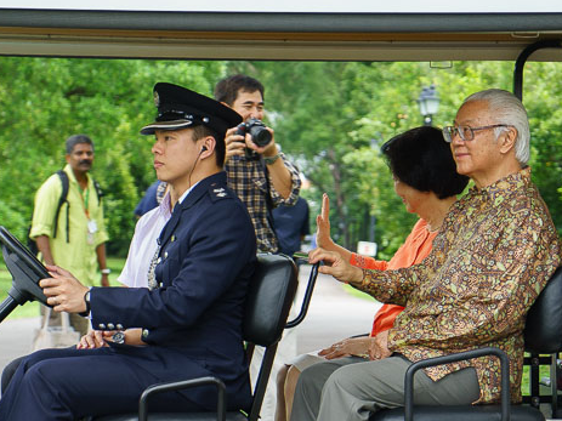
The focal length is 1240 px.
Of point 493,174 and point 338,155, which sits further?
point 338,155

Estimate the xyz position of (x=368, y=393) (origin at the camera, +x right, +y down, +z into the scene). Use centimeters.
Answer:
(26, 55, 366)

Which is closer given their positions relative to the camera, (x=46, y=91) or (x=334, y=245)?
(x=334, y=245)

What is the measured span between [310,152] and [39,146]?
56.4 ft

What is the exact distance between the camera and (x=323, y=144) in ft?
119

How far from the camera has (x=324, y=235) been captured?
4.24 meters

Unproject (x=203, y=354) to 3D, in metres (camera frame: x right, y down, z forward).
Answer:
(-0.24, 0.45, 3.81)

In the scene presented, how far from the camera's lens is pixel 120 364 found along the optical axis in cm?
373

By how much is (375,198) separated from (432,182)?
19.5 metres

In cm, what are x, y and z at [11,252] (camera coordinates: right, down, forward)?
(-81, 13, 370)

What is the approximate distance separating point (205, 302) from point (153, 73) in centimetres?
1542

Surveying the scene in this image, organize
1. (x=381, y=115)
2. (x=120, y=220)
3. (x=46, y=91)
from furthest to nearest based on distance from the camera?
(x=120, y=220) → (x=381, y=115) → (x=46, y=91)

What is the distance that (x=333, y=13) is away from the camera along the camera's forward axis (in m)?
3.55

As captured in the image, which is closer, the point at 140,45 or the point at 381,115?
the point at 140,45

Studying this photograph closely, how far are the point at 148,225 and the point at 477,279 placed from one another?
1.51 meters

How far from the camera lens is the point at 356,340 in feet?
14.9

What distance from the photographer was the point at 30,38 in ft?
13.2

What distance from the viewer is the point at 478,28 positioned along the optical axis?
3.58m

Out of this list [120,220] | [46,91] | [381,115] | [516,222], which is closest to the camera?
[516,222]

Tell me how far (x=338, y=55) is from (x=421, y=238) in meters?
0.76

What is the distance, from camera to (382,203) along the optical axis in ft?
78.0

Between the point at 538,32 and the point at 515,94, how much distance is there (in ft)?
2.87

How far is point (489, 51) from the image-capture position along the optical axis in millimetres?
4374
